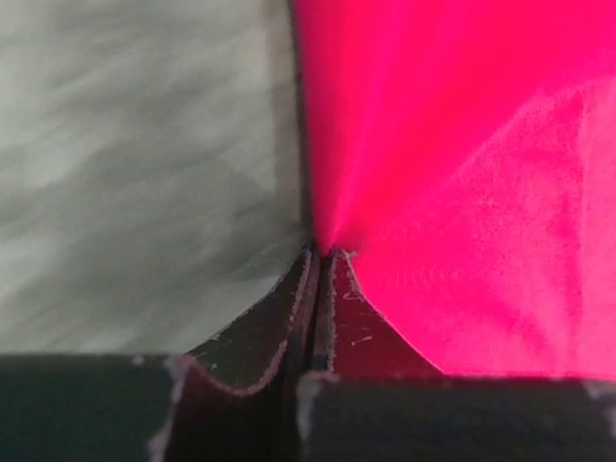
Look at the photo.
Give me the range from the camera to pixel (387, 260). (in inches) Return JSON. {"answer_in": 6.4}
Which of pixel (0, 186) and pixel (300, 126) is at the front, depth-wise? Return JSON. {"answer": "pixel (0, 186)"}
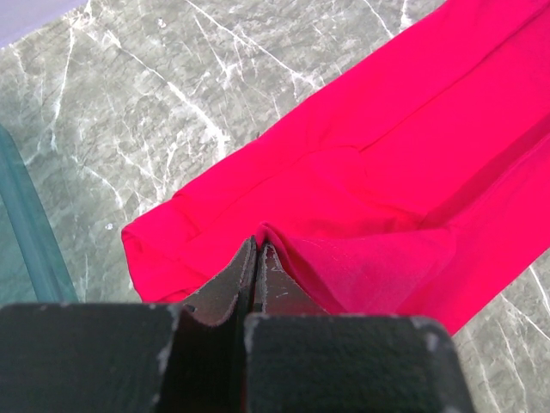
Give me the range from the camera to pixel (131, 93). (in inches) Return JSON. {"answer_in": 14.8}
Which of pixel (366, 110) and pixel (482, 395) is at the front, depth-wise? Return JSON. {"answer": "pixel (482, 395)"}
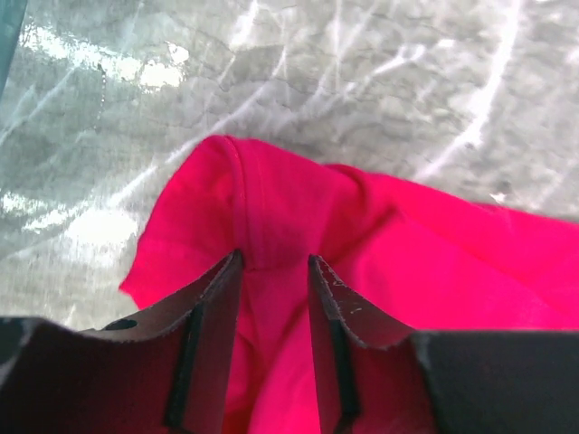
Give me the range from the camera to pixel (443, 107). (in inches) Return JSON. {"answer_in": 6.7}
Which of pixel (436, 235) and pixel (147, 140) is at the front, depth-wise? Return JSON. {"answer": "pixel (147, 140)"}
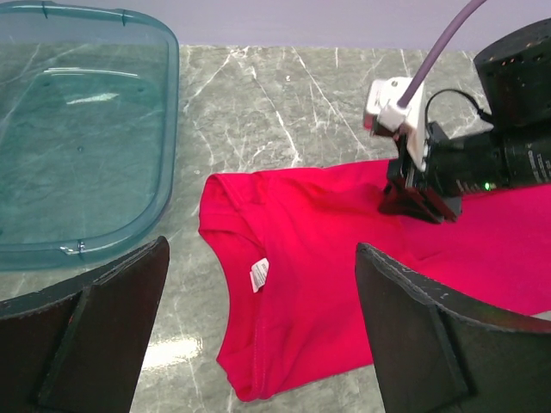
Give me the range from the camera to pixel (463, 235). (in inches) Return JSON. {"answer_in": 18.6}
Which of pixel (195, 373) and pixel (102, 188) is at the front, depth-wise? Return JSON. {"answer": "pixel (195, 373)"}
